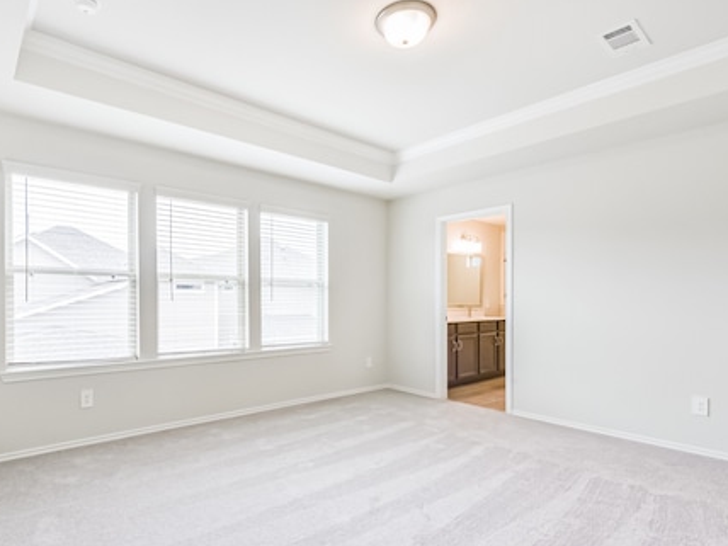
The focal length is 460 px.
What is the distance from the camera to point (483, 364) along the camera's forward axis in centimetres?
637

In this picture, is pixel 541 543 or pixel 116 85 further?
pixel 116 85

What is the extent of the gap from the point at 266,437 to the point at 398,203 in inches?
131

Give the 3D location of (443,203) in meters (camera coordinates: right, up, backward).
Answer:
(0.86, 0.76, -5.22)

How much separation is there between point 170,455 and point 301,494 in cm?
117

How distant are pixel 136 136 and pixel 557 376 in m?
4.14

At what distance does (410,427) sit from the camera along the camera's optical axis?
3.97 meters

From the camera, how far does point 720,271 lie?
3.49 m

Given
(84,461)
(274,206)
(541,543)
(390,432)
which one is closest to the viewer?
(541,543)

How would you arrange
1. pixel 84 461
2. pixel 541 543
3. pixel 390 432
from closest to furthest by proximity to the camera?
pixel 541 543 → pixel 84 461 → pixel 390 432

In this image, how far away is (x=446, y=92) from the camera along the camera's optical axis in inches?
140

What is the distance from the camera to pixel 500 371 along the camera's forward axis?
679 cm

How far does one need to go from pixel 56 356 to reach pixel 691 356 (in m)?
4.70

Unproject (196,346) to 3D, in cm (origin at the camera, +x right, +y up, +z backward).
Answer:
(-152, -67, -400)

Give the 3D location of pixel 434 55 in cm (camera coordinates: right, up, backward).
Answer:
(43, 136, -302)

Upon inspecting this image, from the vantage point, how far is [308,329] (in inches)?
197

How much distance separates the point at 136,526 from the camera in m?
2.14

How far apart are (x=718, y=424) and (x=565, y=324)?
1.26 metres

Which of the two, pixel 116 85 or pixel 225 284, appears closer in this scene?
pixel 116 85

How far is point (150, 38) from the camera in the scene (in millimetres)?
2712

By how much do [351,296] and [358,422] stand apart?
1.71 meters

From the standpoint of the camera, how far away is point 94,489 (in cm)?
253

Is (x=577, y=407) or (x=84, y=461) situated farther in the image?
(x=577, y=407)
